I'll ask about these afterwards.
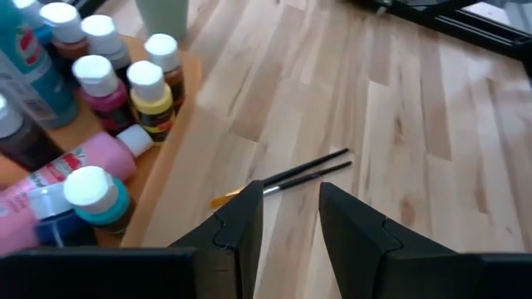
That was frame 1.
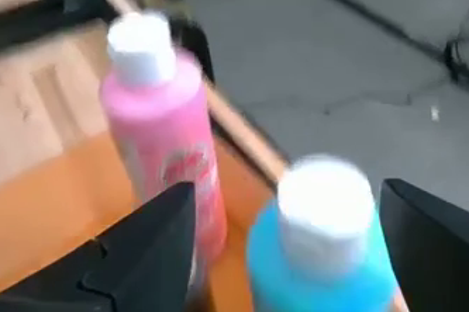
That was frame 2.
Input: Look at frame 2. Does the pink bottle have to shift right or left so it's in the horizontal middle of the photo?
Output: right
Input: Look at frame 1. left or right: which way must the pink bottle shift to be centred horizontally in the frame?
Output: right
